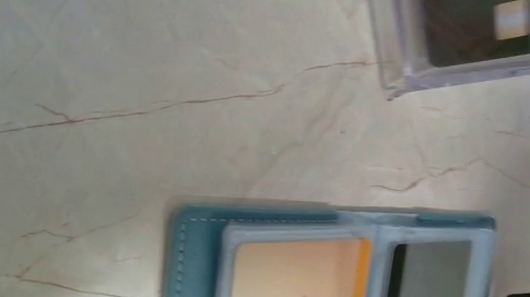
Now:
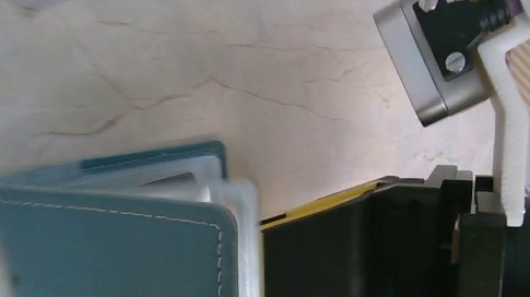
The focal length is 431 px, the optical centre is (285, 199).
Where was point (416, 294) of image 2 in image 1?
moved
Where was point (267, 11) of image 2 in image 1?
[527, 106]
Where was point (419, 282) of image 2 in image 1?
out of view
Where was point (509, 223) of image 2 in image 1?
out of view
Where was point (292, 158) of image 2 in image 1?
[522, 236]
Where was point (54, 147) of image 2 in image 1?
[378, 197]
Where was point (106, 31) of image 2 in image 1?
[426, 114]
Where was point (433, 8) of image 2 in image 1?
moved
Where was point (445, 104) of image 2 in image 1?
moved
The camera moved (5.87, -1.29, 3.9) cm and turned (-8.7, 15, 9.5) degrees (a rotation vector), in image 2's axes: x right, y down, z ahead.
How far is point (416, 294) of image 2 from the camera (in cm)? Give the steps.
Match in image 1: it moved, so can't triangulate
Depth ≈ 12.9 cm
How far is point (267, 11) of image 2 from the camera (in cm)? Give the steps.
Match in image 1: (527, 106)
Lens distortion: small
Without the rotation = (527, 106) rotated by (8.7, -15, -9.5) degrees = (381, 19)
Parallax in x = 381 − 267 = 114 px
Pixels from centre = 381 − 285 = 96 px
Depth = (focal length × move right − pixels from centre × move ahead) / parallax = (431 × 5.87 − 96 × 3.9) / 114 = (2529.97 − 374.4) / 114 = 2155.57 / 114 = 18.9 cm
